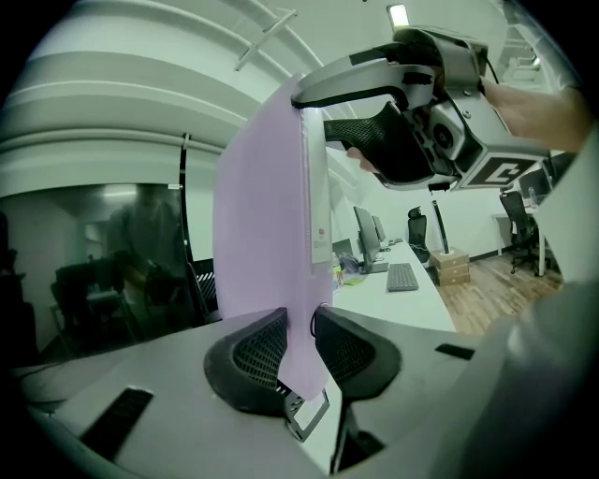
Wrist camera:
### If you measured from the camera, how much farther would the spot at pixel x=359, y=181 be than the spot at pixel x=352, y=340, in centimetres?
Around 252.1 centimetres

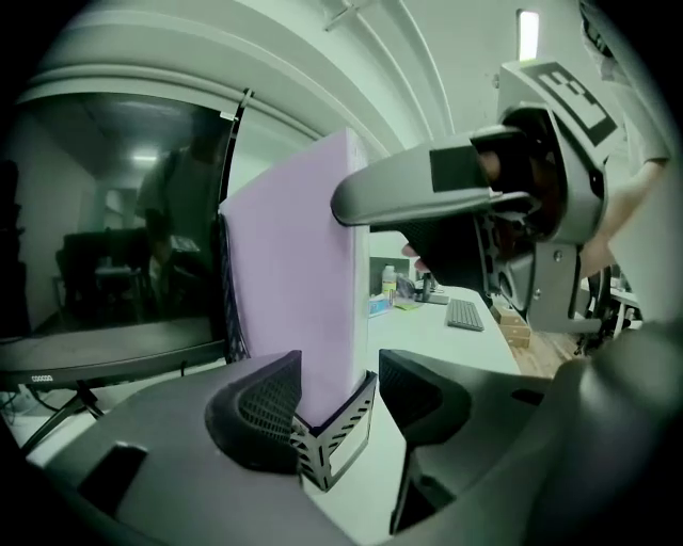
### If you measured from the camera, how much farther would the spot at pixel x=397, y=148 be than the spot at pixel x=376, y=276, in centimetres?
Around 37.2 centimetres

